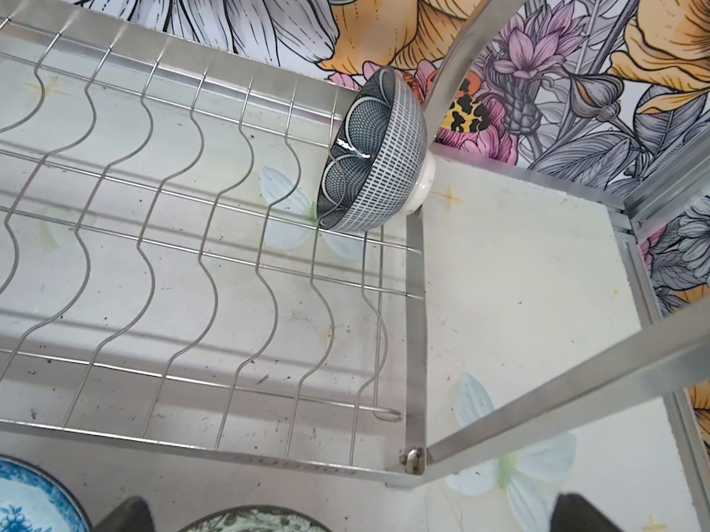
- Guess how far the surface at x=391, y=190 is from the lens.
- 10.4 inches.
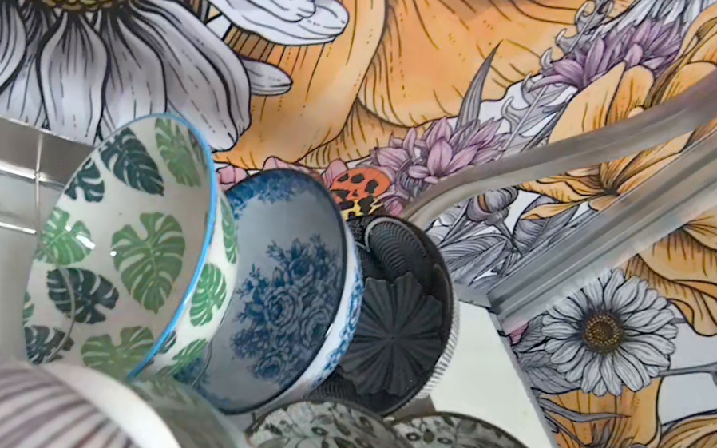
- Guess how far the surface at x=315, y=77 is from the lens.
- 15.2 inches.
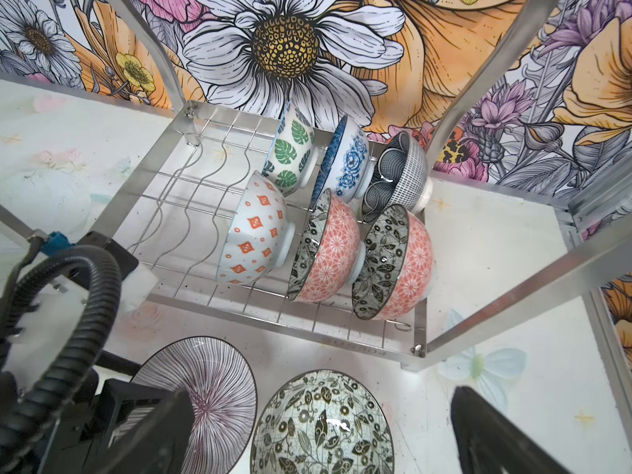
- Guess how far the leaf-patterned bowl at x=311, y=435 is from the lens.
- 9.5 inches.
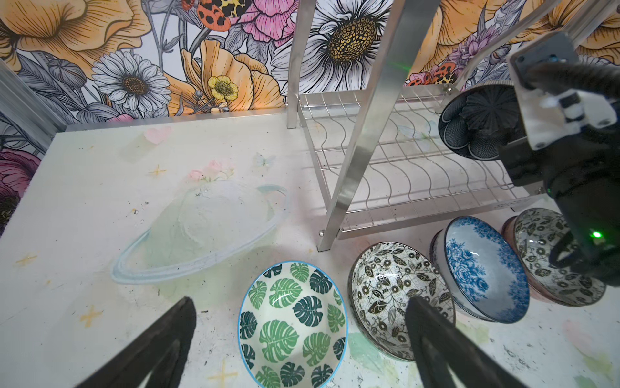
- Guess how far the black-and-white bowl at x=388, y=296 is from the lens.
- 11.6 inches.
